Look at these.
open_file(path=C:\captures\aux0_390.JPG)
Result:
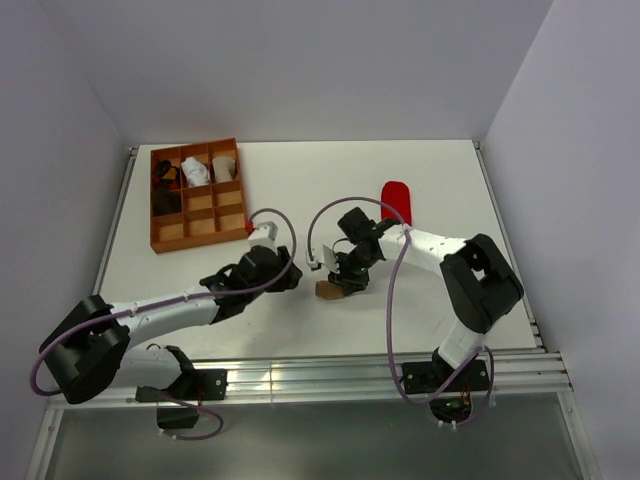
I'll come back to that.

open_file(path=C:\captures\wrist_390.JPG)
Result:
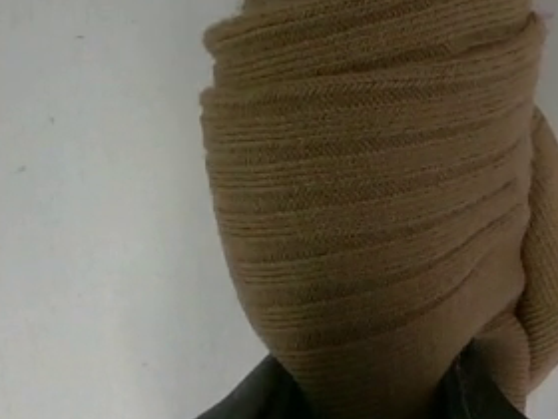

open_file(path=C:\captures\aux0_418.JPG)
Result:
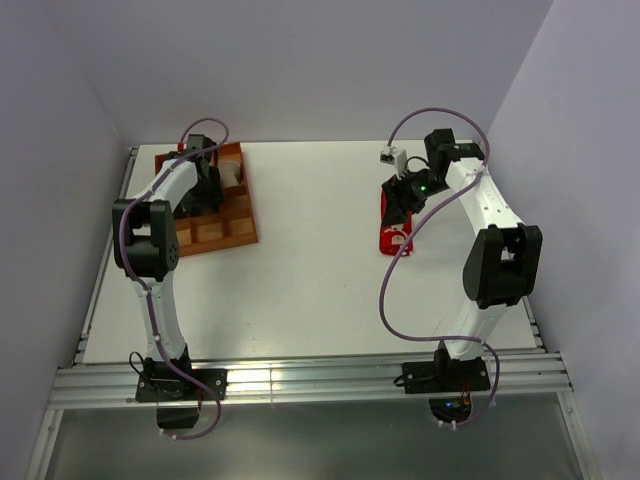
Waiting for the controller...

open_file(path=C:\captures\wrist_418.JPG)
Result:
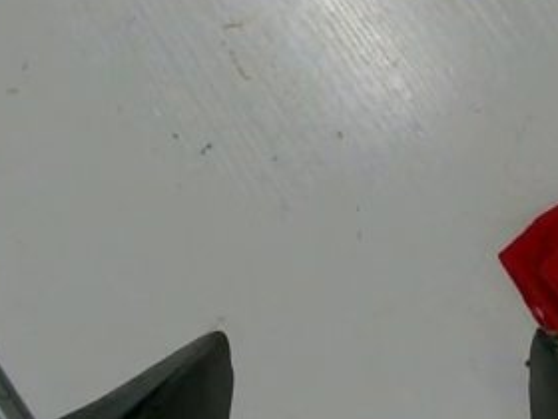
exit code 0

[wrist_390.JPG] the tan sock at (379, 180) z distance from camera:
0.10 m
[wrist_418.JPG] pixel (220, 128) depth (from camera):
0.34 m
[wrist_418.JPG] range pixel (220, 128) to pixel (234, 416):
0.13 m
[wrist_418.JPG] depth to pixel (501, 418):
0.29 m
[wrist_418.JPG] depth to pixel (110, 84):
0.36 m
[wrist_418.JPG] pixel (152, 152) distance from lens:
0.36 m
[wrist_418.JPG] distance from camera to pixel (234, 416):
0.36 m
